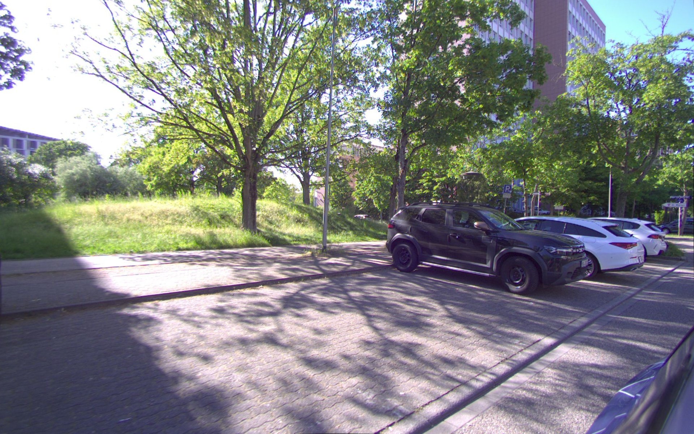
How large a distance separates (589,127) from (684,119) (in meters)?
2.97

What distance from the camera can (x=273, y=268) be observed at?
25.5ft

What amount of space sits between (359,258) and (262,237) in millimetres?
5366

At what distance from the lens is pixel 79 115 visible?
47.0ft

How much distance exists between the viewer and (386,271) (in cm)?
846

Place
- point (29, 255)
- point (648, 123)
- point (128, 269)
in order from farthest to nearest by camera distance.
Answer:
point (648, 123) > point (29, 255) > point (128, 269)

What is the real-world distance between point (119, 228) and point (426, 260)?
10.7m

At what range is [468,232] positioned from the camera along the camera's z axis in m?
7.47

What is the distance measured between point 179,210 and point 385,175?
11.4m

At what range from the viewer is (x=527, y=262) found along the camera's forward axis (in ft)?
21.4

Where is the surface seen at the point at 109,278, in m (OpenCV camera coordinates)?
(-4.15, 1.13, 6.39)

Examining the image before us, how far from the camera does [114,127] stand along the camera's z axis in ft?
42.1

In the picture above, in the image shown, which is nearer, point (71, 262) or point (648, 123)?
point (71, 262)

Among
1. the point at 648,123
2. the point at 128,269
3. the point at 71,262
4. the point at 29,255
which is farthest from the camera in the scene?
the point at 648,123

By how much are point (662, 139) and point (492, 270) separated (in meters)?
15.6

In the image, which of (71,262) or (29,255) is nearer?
(71,262)

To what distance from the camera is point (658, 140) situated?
48.6ft

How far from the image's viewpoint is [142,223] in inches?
528

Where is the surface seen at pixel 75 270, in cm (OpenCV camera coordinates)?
(-541, 112, 727)

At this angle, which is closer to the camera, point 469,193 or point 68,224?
point 68,224

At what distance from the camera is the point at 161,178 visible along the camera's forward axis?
41.6m

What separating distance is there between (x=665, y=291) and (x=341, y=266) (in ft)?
22.0

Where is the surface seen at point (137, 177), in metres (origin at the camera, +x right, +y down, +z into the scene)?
(-29.35, -4.82, 51.28)
